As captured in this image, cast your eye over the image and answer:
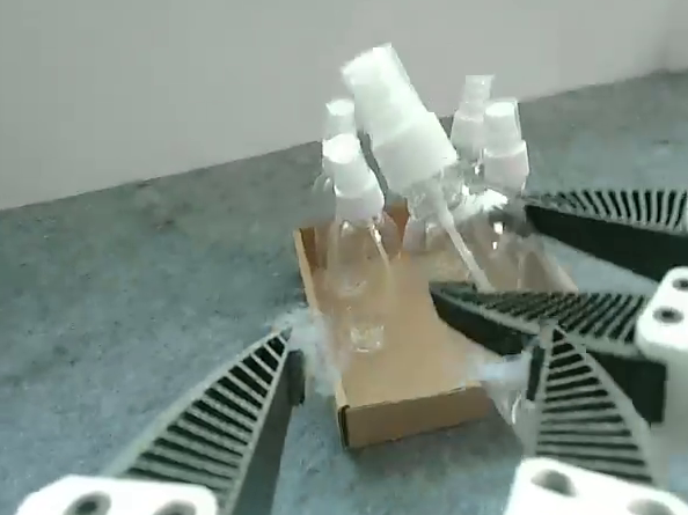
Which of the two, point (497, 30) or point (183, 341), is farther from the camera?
point (497, 30)

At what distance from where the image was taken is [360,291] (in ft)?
1.221

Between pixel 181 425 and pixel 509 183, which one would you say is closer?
pixel 181 425

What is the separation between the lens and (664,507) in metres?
0.068

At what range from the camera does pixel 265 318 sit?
36.7cm

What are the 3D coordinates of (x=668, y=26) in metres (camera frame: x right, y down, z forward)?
(0.388, -0.276, 0.626)

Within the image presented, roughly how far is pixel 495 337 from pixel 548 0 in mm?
529

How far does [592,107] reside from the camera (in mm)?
597

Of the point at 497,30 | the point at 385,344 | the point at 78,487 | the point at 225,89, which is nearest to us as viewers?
the point at 78,487

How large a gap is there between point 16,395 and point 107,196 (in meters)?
0.225

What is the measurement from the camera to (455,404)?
0.276 m

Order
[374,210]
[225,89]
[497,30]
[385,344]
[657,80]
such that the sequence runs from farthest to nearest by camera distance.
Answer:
[657,80]
[497,30]
[225,89]
[385,344]
[374,210]

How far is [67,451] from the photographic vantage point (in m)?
0.297

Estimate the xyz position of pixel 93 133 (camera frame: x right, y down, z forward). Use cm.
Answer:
(-22.8, -11.3, 47.1)

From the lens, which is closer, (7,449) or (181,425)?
(181,425)

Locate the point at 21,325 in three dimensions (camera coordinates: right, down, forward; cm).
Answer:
(-23.2, 4.9, 37.5)

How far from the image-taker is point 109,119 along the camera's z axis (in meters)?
0.469

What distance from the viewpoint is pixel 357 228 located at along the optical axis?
0.290m

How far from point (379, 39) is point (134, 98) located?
23.9 centimetres

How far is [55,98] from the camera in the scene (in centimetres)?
44.5

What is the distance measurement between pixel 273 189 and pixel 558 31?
365mm

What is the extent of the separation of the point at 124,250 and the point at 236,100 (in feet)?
0.584

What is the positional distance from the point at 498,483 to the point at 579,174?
32.4 cm
